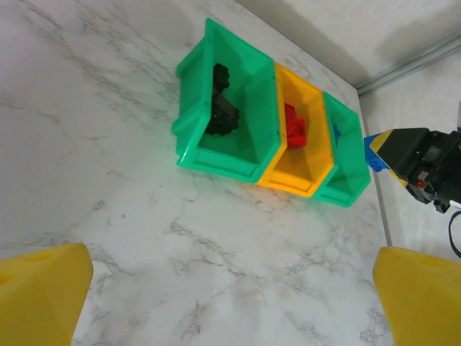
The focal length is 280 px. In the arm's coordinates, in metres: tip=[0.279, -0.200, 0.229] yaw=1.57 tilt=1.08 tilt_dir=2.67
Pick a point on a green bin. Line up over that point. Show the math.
Green bin: pixel (220, 154)
Where the gripper would land: (75, 274)
Error right in the image ≈ 0.121 m
Error up in the image ≈ 0.139 m
Image right, in the arm's axes = (cos(yaw), sin(yaw)) = (cos(1.57), sin(1.57)) = (0.001, 1.000)
Image up, in the arm's axes = (-sin(yaw), cos(yaw)) = (-1.000, 0.001)
Move = error right · image right + error up · image up = 0.121 · (0.001, 1.000) + 0.139 · (-1.000, 0.001) = (-0.139, 0.121) m
Goal = tip + move = (0.279, -0.200) + (-0.139, 0.121) = (0.140, -0.079) m
Length of the move = √((-0.139)² + 0.121²) = 0.184 m
Lined up before the move (within 0.02 m)? 0.184 ≥ 0.02, so no
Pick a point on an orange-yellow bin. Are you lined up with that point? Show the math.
Orange-yellow bin: pixel (292, 178)
Where the gripper would land: (75, 274)
Error right in the image ≈ 0.253 m
Error up in the image ≈ 0.142 m
Image right, in the arm's axes = (cos(yaw), sin(yaw)) = (cos(1.57), sin(1.57)) = (0.001, 1.000)
Image up, in the arm's axes = (-sin(yaw), cos(yaw)) = (-1.000, 0.001)
Move = error right · image right + error up · image up = 0.253 · (0.001, 1.000) + 0.142 · (-1.000, 0.001) = (-0.142, 0.253) m
Goal = tip + move = (0.279, -0.200) + (-0.142, 0.253) = (0.137, 0.053) m
Length of the move = √((-0.142)² + 0.253²) = 0.290 m
Lined up (within 0.02 m)? 0.290 ≥ 0.02, so no
